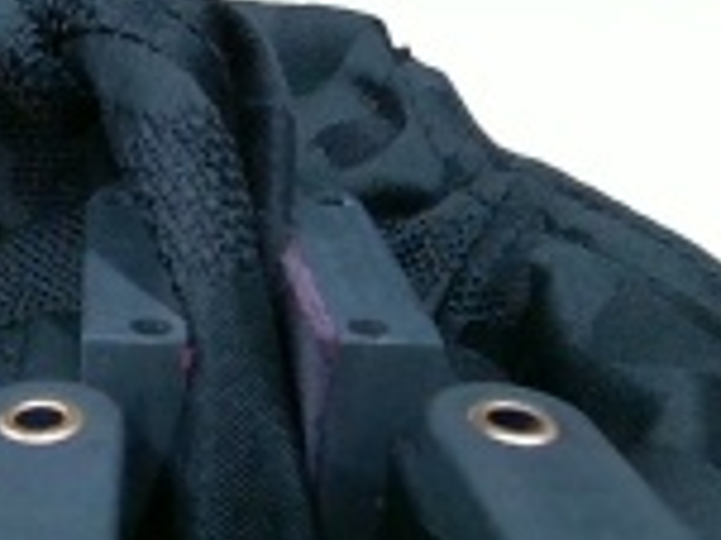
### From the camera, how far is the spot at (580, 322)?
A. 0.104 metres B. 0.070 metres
A. 0.104 metres

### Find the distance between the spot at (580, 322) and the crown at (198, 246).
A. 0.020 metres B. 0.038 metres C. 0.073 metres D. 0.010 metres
B. 0.038 metres

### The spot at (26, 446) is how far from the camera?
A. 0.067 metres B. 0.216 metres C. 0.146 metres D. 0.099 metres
A. 0.067 metres

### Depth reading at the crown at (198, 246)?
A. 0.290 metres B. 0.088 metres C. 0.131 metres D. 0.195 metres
B. 0.088 metres

